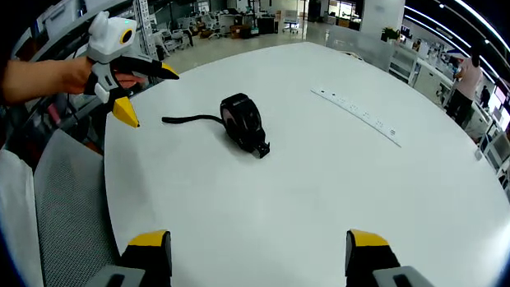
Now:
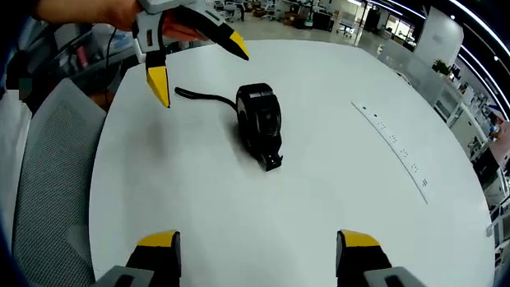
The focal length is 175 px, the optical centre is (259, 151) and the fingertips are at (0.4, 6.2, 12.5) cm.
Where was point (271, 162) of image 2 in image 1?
[262, 150]
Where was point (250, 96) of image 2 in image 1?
[233, 105]
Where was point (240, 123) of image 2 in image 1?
[228, 129]
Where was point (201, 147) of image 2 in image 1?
[202, 157]
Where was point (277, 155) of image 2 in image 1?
[265, 143]
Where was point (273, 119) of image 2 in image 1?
[255, 116]
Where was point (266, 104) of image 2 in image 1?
[246, 106]
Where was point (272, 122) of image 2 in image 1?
[255, 118]
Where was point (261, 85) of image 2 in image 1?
[238, 95]
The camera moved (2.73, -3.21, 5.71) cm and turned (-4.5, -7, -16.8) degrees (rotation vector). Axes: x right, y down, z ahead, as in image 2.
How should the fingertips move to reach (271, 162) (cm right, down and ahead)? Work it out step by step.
Same point in image 1: (262, 150)
Lens distortion: small
Corrected for the turn = (262, 150) rotated by (4.5, 7, 16.8) degrees = (285, 140)
Disparity in y = 140 - 162 = -22 px
Pixels from centre = 140 - 151 = -11 px
Depth = (focal length * move down - pixels from centre * move ahead) / disparity = (175 * (-3.21) - (-11) * 5.71) / (-22) = (-561.75 - (-62.81)) / (-22) = -498.94 / (-22) = 22.7 cm
Right of the camera = (x - centre x) * depth / focal length = (271 - 259) * 22.7 / 175 = 1.6 cm
Down from the camera = (y - centre y) * depth / focal length = (162 - 151) * 22.7 / 175 = 1.4 cm
Offset = (right, down, depth) - fingertips = (1.6, 1.4, 22.7) - (0.4, 6.2, 12.5) = (1.2, -4.8, 10.2) cm
Between the fingers? no
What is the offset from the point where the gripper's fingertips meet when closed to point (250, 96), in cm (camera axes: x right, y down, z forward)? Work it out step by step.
Same point in image 1: (233, 105)
Lens distortion: small
Corrected for the turn = (233, 105) rotated by (4.5, 7, 16.8) degrees = (271, 88)
Disparity in x = 271 - 250 = 21 px
Pixels from centre = 271 - 259 = 12 px
Depth = (focal length * move right - pixels from centre * move ahead) / disparity = (175 * 2.73 - 12 * 5.71) / 21 = (477.75 - 68.52) / 21 = 409.23 / 21 = 19.5 cm
Right of the camera: about -1.1 cm
Down from the camera: about -6.4 cm
Offset = (right, down, depth) - fingertips = (-1.1, -6.4, 19.5) - (0.4, 6.2, 12.5) = (-1.5, -12.6, 7.0) cm
Between the fingers? no
